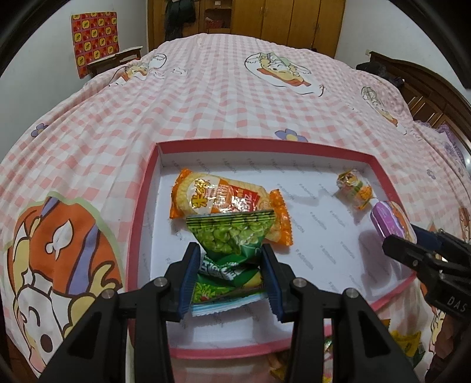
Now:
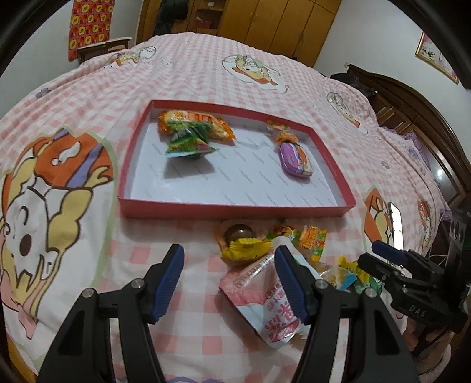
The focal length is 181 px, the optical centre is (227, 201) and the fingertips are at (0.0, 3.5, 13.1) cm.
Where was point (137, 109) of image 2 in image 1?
[140, 158]
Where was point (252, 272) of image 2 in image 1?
out of view
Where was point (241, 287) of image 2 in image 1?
out of view
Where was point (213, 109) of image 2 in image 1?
[249, 145]
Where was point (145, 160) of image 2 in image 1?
[161, 253]
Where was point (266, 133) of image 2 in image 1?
[322, 170]
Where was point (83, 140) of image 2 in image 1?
[75, 215]
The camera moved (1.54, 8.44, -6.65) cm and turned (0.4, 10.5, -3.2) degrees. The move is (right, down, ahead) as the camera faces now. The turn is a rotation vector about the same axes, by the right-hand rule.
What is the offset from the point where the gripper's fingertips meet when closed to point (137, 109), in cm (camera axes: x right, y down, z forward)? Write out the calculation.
Same point in image 1: (140, 158)
Lens distortion: too large to triangulate
Estimated depth ≈ 21.3 cm
Right of the camera ≈ -13.0 cm
Down from the camera ≈ -13.2 cm
From the fingertips = (right, down, depth) - fingertips = (-13.0, -13.2, 21.3) - (0.0, 3.5, 13.1) = (-13.0, -16.7, 8.2) cm
Is that point where the fingertips would close? no
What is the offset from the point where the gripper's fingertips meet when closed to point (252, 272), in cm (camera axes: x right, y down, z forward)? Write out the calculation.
Same point in image 1: out of view, so can't triangulate
Estimated depth ≈ 12.6 cm
Right of the camera ≈ 1.8 cm
Down from the camera ≈ 5.3 cm
From the fingertips = (right, down, depth) - fingertips = (1.8, 5.3, 12.6) - (0.0, 3.5, 13.1) = (1.8, 1.8, -0.5) cm
Is that point where the fingertips would close? maybe
